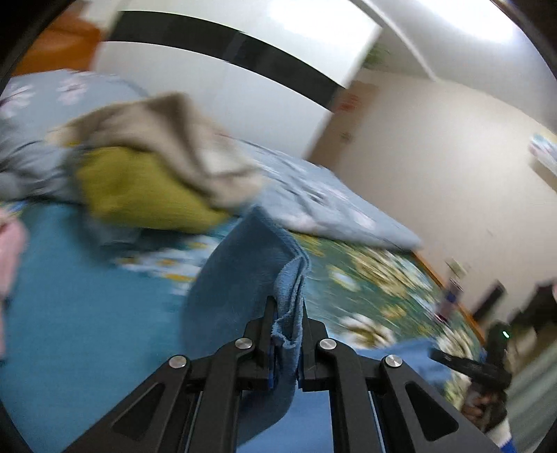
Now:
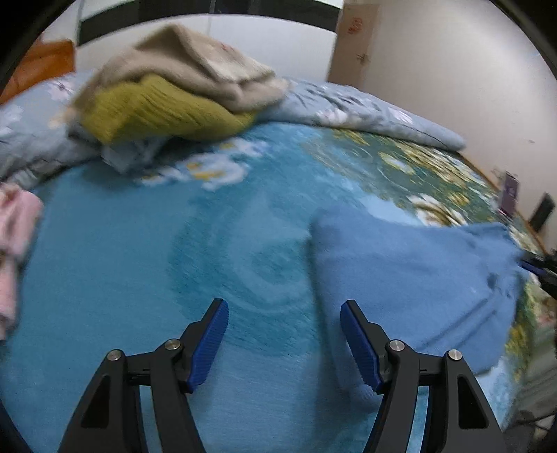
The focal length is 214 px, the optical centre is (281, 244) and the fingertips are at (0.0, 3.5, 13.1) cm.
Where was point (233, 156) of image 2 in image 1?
[202, 259]
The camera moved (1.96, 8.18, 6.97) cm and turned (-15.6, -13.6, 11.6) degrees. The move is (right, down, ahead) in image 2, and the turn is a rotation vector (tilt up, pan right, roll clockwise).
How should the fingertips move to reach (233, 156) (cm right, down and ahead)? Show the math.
In image 1: (202, 259)
Lens distortion: too large to triangulate
Estimated depth ~ 30.8 cm
Right of the camera ~ -7.5 cm
Down from the camera ~ -13.8 cm
Offset = (right, down, depth) - fingertips = (-7.5, -13.8, 30.8) - (0.0, 3.5, 13.1) = (-7.5, -17.3, 17.7) cm
Would closing now pinch that exact spot? no
